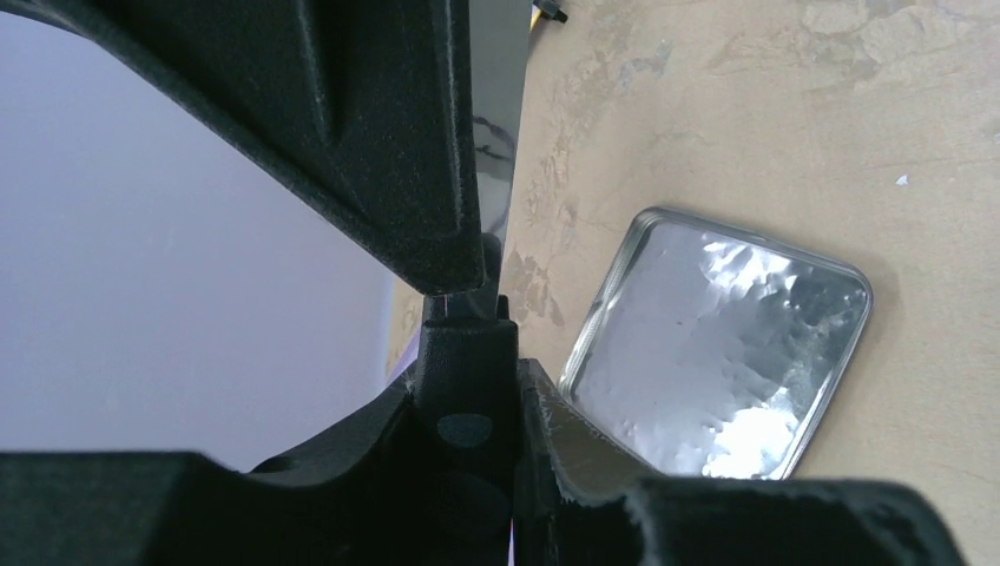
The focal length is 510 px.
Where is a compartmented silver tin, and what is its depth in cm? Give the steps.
Pixel: (714, 350)
Endpoints: (598, 295), (828, 402)
Size in the image = √((828 − 598)² + (402 − 295)²) = 254 px
Physical size ≈ 18.6 cm
Distance from the camera = focal length × physical size / size in the image = 510 × 18.6 / 254 = 37.3 cm
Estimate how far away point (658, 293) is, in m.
0.393
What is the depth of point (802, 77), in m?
0.345
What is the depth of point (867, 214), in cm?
29.9
